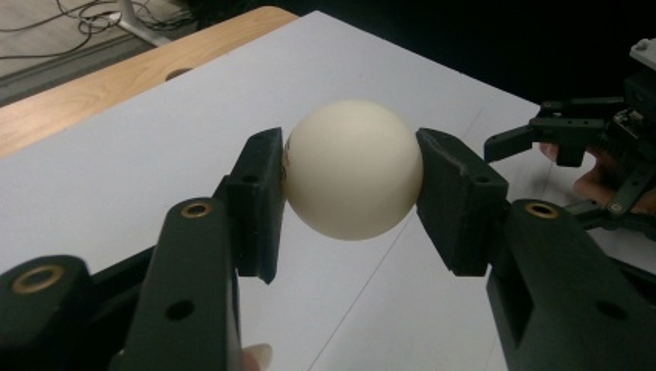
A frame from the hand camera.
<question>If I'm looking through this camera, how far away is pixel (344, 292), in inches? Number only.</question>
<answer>9.3</answer>
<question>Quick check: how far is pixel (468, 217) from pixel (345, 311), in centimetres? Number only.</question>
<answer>16.5</answer>
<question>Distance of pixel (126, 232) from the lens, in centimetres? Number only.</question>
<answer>24.3</answer>
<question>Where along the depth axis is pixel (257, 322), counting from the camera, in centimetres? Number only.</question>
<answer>21.4</answer>
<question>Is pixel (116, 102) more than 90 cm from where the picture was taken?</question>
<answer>No.</answer>
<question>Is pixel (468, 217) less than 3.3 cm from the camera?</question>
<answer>No.</answer>
